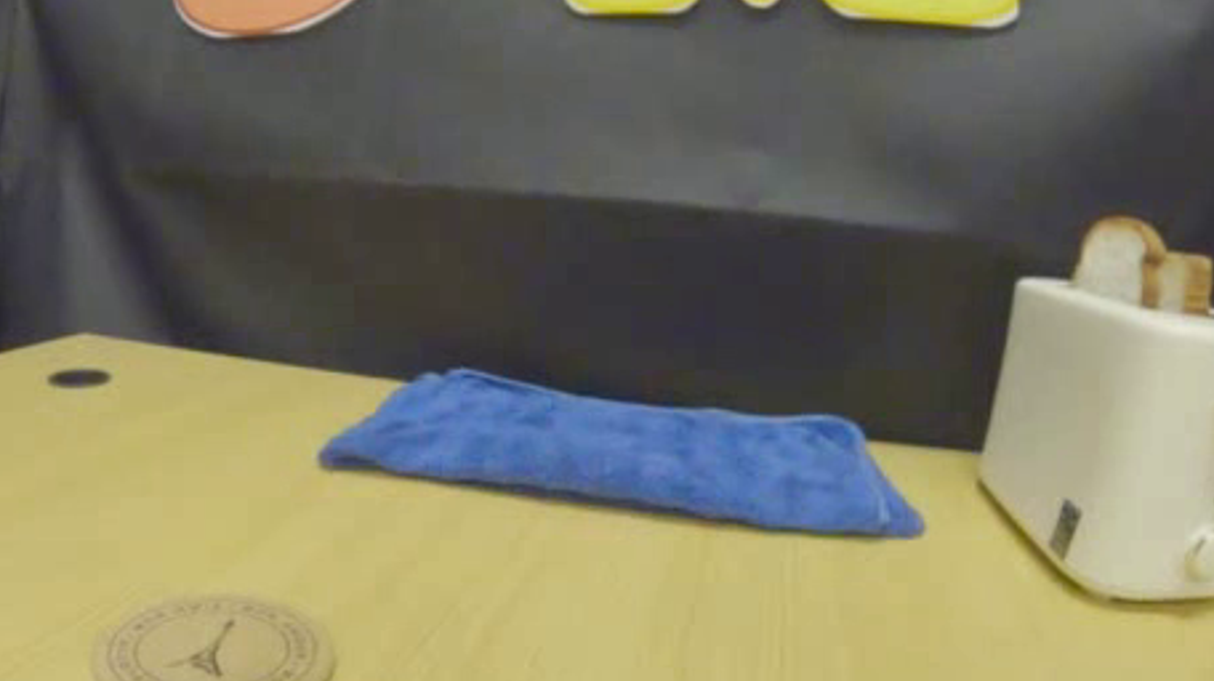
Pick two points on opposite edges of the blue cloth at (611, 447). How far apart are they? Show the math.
Real size ≈ 35.0 cm
Endpoints: (368, 417), (888, 483)
Size in pixels = √((888 − 368)² + (483 − 417)²) = 524 px
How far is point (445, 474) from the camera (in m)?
0.508
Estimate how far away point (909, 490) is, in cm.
53.4
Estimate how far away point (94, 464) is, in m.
0.479
